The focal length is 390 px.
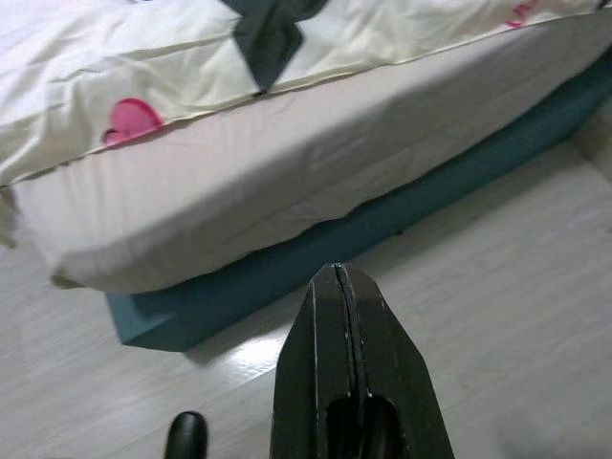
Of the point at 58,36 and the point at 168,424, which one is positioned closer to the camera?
the point at 58,36

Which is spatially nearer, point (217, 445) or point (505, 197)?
point (217, 445)

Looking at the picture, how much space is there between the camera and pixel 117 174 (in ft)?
1.405

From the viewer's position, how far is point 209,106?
1.447 ft

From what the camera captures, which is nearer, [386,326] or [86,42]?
[386,326]

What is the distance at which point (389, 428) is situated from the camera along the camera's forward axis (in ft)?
0.214

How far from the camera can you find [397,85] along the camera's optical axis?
452 mm

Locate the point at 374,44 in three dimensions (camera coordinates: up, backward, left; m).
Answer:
(0.215, -0.454, -0.074)

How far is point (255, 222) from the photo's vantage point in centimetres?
49.4

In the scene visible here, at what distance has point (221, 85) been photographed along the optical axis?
1.448 feet

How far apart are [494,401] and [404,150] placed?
20.28 inches

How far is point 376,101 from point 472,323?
1.743 ft

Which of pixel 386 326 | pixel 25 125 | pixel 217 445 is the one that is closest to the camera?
pixel 386 326

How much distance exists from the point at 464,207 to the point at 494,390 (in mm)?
376

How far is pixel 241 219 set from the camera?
0.474 metres

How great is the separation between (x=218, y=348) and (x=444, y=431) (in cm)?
79.8

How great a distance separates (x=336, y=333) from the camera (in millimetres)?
76

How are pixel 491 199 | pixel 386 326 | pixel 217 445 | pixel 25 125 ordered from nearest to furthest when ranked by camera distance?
pixel 386 326 → pixel 25 125 → pixel 217 445 → pixel 491 199

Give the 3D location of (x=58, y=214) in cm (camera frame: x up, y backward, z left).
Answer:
(1.4, -41.9, 27.5)

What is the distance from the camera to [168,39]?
1.384ft

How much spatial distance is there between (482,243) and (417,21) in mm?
535

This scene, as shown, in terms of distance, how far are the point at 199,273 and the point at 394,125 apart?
0.323 meters

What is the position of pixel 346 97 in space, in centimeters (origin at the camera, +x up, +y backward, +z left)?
(15.2, -45.0, -4.1)
